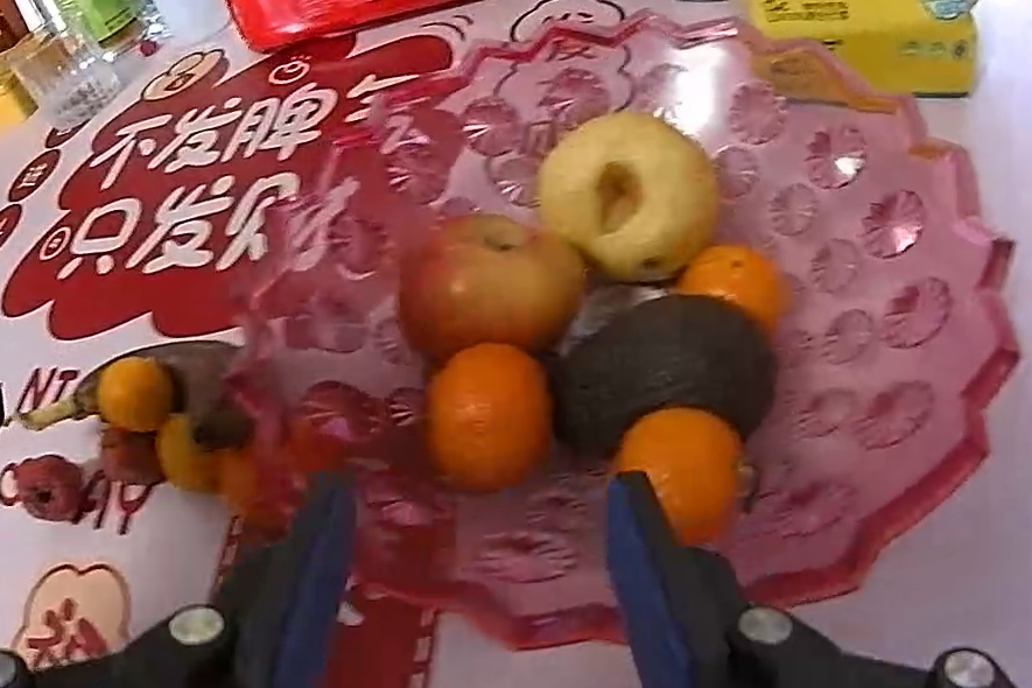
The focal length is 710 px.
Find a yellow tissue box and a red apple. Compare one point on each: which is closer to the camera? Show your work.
Yellow tissue box: at (861, 15), depth ≈ 31.0 cm
Red apple: at (490, 283), depth ≈ 24.1 cm
Depths: 24.1 < 31.0
Closer to the camera: red apple
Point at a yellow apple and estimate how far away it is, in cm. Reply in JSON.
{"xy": [627, 196], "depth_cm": 26.4}
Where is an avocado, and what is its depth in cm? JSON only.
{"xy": [668, 373], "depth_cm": 20.8}
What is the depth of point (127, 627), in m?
0.251
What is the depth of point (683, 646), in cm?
7.6
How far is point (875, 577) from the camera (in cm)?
20.3
